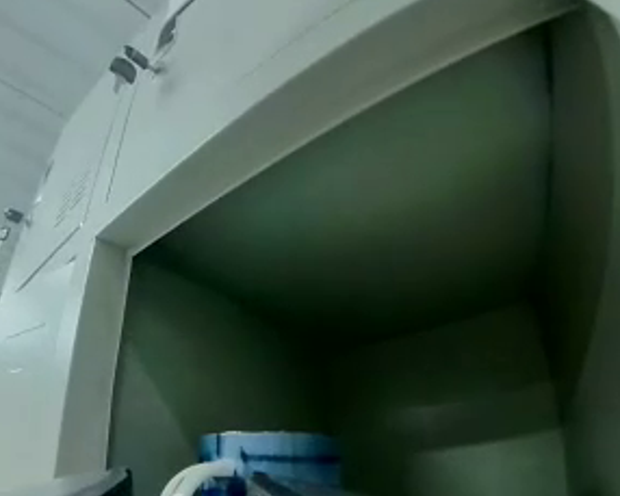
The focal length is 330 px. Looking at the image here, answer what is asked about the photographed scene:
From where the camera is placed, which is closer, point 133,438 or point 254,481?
point 254,481

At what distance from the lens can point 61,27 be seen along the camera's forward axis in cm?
112.6

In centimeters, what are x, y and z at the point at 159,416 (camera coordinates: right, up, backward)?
(-9.6, -11.5, -18.6)

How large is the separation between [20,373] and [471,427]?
46.4 centimetres

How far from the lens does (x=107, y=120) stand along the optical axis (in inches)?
11.68

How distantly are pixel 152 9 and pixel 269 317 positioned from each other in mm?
1572

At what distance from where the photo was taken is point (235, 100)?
0.15 metres

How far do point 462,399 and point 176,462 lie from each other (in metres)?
0.35

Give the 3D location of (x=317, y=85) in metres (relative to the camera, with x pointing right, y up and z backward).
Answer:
(0.006, 0.064, -0.131)

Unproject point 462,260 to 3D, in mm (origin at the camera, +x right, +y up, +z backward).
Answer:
(140, -9, -314)

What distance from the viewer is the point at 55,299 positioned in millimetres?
168

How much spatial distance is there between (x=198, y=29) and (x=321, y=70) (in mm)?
187

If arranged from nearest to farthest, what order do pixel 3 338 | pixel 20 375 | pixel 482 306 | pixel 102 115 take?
pixel 20 375 → pixel 3 338 → pixel 102 115 → pixel 482 306

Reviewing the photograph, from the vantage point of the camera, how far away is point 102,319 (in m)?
0.15

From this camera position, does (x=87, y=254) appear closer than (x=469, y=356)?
Yes

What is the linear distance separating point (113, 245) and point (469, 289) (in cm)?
34.8

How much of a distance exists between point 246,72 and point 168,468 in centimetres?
24.2

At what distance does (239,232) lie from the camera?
0.774 ft

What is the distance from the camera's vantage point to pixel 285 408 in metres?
0.34

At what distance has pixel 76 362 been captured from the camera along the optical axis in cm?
12.9

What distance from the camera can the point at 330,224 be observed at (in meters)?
0.24

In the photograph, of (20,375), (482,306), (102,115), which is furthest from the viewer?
(482,306)
